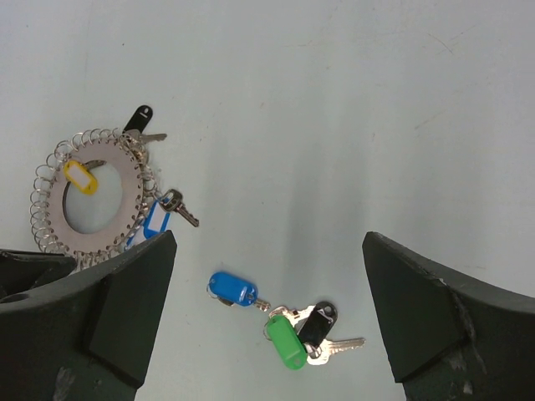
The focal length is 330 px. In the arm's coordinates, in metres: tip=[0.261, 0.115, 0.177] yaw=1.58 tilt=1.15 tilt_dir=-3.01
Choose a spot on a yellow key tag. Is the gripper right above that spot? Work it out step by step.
Yellow key tag: pixel (75, 171)
Going straight down, the gripper lands at: (318, 261)
Error right in the picture ≈ -0.282 m
Error up in the picture ≈ 0.112 m
Picture right, in the arm's axes = (cos(yaw), sin(yaw)) = (cos(1.58), sin(1.58)) = (-0.009, 1.000)
Picture up, in the arm's axes = (-sin(yaw), cos(yaw)) = (-1.000, -0.009)
Move = error right · picture right + error up · picture up = -0.282 · (-0.009, 1.000) + 0.112 · (-1.000, -0.009) = (-0.109, -0.283) m
Goal = tip + move = (0.261, 0.115) + (-0.109, -0.283) = (0.152, -0.168) m
Distance to move = √((-0.109)² + (-0.283)²) = 0.303 m
Lined up (within 0.02 m)? 0.303 ≥ 0.02, so no
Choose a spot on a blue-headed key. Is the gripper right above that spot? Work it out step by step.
Blue-headed key: pixel (232, 290)
Going straight down, the gripper lands at: (318, 261)
Error right in the picture ≈ -0.081 m
Error up in the picture ≈ -0.025 m
Picture right, in the arm's axes = (cos(yaw), sin(yaw)) = (cos(1.58), sin(1.58)) = (-0.009, 1.000)
Picture up, in the arm's axes = (-sin(yaw), cos(yaw)) = (-1.000, -0.009)
Move = error right · picture right + error up · picture up = -0.081 · (-0.009, 1.000) + (-0.025) · (-1.000, -0.009) = (0.026, -0.081) m
Goal = tip + move = (0.261, 0.115) + (0.026, -0.081) = (0.287, 0.034) m
Distance to move = √(0.026² + (-0.081)²) = 0.085 m
Lined up (within 0.02 m)? 0.085 ≥ 0.02, so no
